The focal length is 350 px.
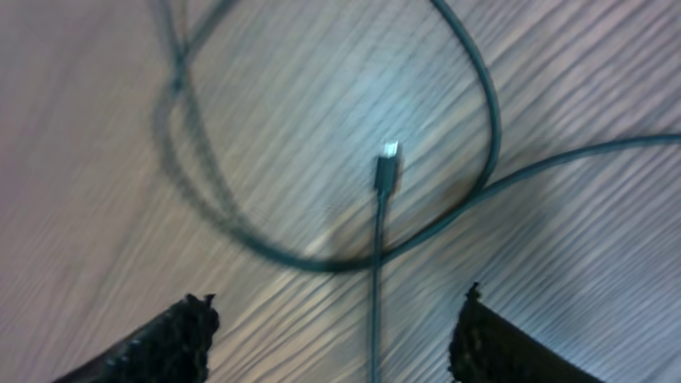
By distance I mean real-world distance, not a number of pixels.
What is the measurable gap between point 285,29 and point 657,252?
0.225 m

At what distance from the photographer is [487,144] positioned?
17.9 cm

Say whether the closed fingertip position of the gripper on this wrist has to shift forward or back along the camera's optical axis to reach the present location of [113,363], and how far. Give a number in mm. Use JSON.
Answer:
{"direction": "back", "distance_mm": 35}

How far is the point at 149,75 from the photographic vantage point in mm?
227

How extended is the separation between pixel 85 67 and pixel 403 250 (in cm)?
24.9

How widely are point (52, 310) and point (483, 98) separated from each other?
340mm

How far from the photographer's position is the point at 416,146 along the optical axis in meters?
0.188

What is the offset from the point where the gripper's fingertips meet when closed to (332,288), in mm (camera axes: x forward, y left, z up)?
(112, 3, -25)

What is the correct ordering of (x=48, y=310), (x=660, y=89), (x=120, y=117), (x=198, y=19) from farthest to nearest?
1. (x=48, y=310)
2. (x=120, y=117)
3. (x=198, y=19)
4. (x=660, y=89)

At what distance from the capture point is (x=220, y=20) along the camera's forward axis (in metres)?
0.211

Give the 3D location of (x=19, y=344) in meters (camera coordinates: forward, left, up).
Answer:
(0.277, 0.257, -0.125)

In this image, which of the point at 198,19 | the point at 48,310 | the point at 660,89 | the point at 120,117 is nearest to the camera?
the point at 660,89

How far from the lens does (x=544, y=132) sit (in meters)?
0.172

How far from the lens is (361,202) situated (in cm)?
19.8

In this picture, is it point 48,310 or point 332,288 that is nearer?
point 332,288

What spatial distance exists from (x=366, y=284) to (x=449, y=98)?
0.373 ft

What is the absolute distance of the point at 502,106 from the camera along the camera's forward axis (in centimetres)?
17.6

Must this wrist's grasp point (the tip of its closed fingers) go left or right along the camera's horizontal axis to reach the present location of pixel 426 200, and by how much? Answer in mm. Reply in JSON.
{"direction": "right", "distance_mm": 49}

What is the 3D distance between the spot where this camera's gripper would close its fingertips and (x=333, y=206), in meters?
0.110

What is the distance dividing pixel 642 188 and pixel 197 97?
0.248 m

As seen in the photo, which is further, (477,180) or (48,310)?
(48,310)

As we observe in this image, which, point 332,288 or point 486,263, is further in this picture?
point 332,288

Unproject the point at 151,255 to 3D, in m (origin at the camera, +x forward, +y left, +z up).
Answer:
(0.238, 0.129, -0.046)

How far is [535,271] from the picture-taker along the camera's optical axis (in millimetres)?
179

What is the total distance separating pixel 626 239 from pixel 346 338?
156 mm

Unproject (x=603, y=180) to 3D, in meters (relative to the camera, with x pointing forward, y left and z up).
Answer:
(0.168, -0.131, 0.005)

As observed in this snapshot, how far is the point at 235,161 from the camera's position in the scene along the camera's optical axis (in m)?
0.216
